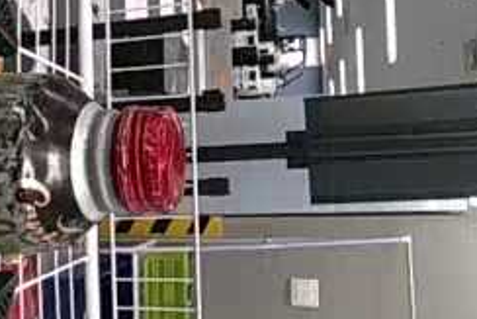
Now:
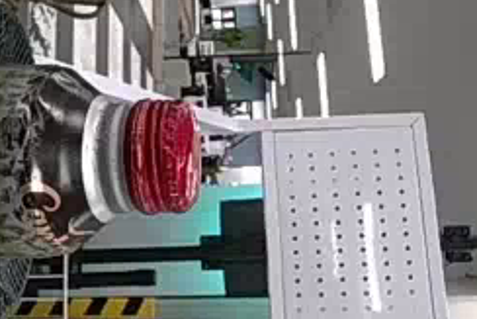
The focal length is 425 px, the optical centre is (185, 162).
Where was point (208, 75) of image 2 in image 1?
[259, 8]
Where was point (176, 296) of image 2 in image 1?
[244, 214]
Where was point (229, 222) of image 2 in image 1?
[314, 118]
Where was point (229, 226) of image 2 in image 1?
[314, 122]
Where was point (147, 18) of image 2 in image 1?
out of view
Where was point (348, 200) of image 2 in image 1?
out of view
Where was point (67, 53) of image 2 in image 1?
out of view
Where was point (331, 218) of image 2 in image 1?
out of view
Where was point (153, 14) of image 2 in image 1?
out of view
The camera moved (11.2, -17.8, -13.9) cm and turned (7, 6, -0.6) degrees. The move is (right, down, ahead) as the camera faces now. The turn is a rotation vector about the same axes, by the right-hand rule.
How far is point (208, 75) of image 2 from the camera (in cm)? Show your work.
In image 1: (259, 8)
Lens distortion: small
Without the rotation = (259, 8) rotated by (-7, -6, 0.6) degrees = (213, 67)
Shift in y = 67 - 75 = -8 px, too small to triangulate
Estimated depth: about 950.8 cm
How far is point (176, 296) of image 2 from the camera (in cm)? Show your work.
In image 1: (244, 214)
Lens distortion: small
Without the rotation = (244, 214) rotated by (-7, -6, 0.6) degrees = (199, 267)
Shift in y = 267 - 296 = -29 px
Pixels from centre = 267 - 162 = 105 px
Depth = (focal length * move down - pixels from centre * move ahead) / shift = (425 * (-17.8) - 105 * (-13.9)) / (-29) = (-7565 - (-1459.5)) / (-29) = -6105.5 / (-29) = 210.5 cm
